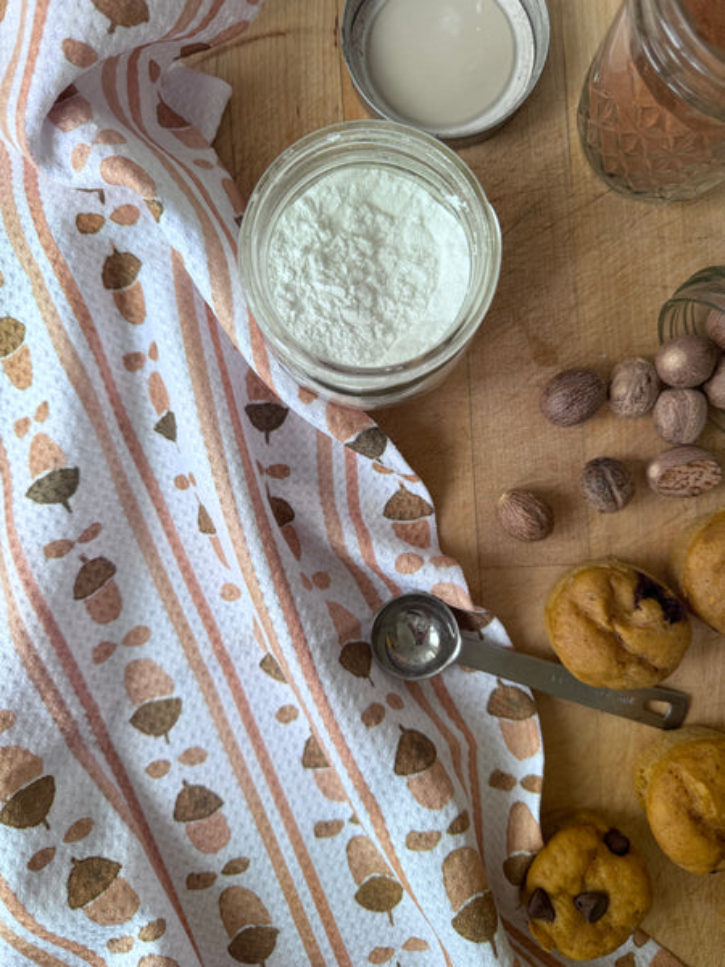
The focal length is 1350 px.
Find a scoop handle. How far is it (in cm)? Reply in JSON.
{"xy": [572, 687], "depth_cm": 47.0}
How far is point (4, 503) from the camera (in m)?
0.465
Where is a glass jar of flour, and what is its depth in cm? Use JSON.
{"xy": [368, 260], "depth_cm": 43.0}
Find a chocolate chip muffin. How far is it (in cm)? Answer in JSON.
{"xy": [585, 890], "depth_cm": 46.1}
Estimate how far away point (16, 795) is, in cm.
45.8
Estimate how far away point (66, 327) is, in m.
0.461
